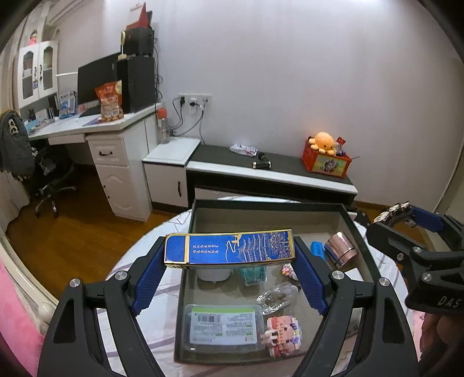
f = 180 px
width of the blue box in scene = 0.019 m
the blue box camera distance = 0.098 m
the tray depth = 0.059 m
